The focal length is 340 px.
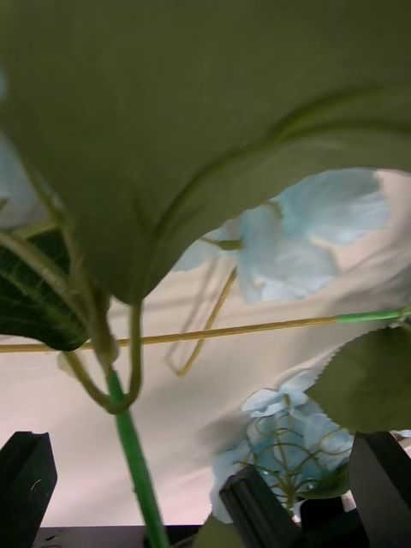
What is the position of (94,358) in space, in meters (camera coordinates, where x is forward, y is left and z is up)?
(0.177, 0.058, -0.045)

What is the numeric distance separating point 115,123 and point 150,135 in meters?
0.011

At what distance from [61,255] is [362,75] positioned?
116 mm

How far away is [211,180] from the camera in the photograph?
11.5cm

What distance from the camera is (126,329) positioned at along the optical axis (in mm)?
166

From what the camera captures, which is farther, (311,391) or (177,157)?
(311,391)

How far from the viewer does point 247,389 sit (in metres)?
0.249

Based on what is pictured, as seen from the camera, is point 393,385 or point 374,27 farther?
point 393,385

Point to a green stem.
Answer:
[137,462]

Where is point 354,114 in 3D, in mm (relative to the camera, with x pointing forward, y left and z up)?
(116, -52, 56)

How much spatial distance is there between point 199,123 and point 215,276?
75 mm

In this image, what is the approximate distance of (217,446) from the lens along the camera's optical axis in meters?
0.312

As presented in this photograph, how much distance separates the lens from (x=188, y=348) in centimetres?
19.3

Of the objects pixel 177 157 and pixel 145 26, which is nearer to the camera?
pixel 145 26

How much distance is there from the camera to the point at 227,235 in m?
0.145

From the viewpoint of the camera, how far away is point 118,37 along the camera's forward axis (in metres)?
0.085

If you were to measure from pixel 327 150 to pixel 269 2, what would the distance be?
2.05 inches

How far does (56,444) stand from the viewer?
223 millimetres
